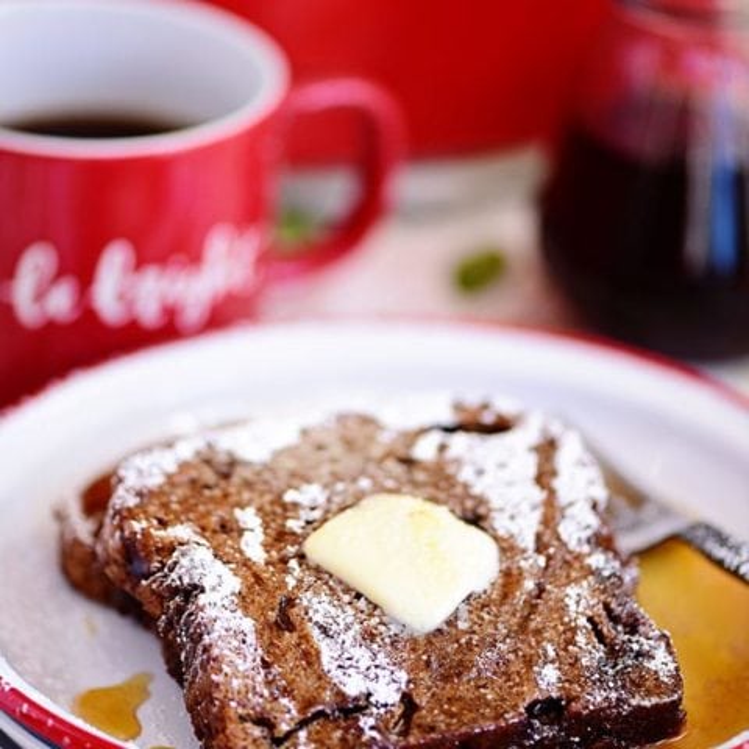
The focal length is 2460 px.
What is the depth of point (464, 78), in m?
0.680
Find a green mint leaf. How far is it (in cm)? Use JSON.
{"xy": [479, 270], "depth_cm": 67.0}
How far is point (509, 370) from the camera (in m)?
0.595
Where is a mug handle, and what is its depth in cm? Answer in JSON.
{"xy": [367, 167], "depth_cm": 64.5}
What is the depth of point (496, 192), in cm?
71.1
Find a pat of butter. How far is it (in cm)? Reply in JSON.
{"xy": [406, 557], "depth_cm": 50.0}
